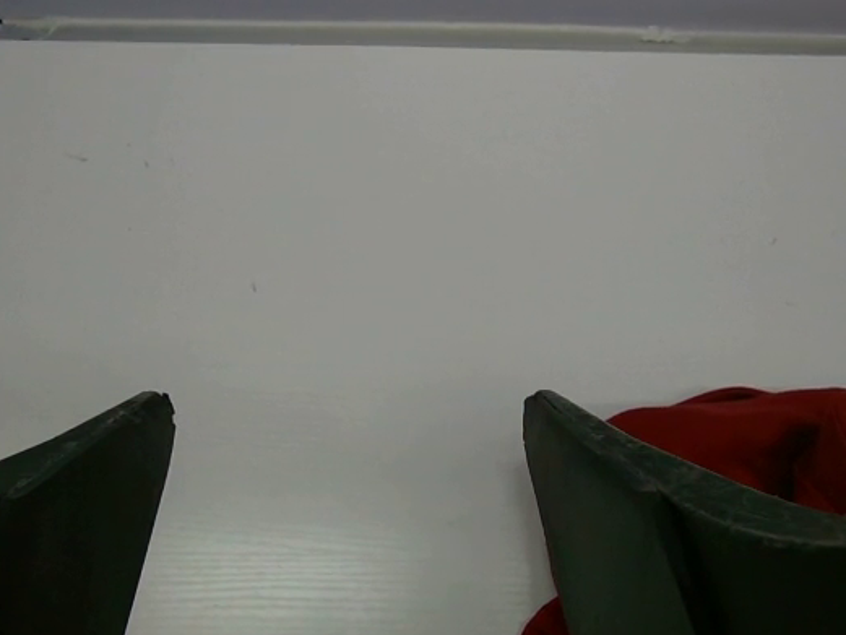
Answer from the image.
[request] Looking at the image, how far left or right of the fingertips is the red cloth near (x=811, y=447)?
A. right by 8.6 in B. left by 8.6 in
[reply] A
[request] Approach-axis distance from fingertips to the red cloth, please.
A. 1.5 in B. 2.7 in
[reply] B
